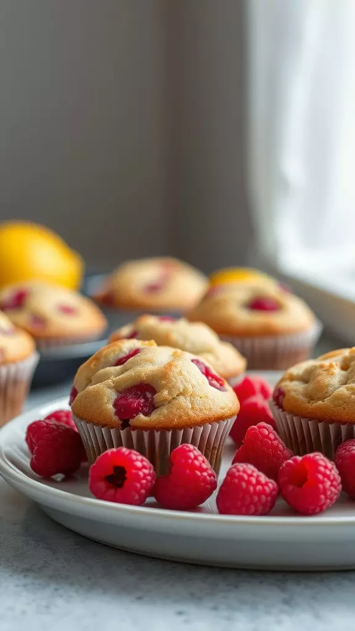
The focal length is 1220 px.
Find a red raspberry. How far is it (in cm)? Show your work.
Pixel: (122, 477)
Endpoints: (89, 473), (155, 480)
Span in the image = √((155 - 89)² + (480 - 473)²) = 66 px
True span ≈ 2.7 cm
Distance from the camera = focal length · true span / span in the image = 1220 · 2.7 / 66 = 49.9 cm
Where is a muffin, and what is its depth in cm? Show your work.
Pixel: (151, 402)
Endpoints: (71, 390), (234, 415)
Span in the image = √((234 - 71)² + (415 - 390)²) = 165 px
True span ≈ 7.3 cm
Distance from the camera = focal length · true span / span in the image = 1220 · 7.3 / 165 = 54.0 cm
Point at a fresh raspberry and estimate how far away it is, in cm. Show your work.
Pixel: (185, 480)
Endpoints: (170, 508), (201, 453)
Span in the image = √((201 - 170)² + (508 - 453)²) = 63 px
True span ≈ 2.6 cm
Distance from the camera = focal length · true span / span in the image = 1220 · 2.6 / 63 = 50.3 cm
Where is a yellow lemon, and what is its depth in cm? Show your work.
Pixel: (236, 276)
Endpoints: (209, 277), (270, 276)
Span in the image = √((270 - 209)² + (277 - 276)²) = 61 px
True span ≈ 4.5 cm
Distance from the camera = focal length · true span / span in the image = 1220 · 4.5 / 61 = 90.0 cm
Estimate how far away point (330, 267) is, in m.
1.013
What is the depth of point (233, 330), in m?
0.773
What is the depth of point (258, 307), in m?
0.790
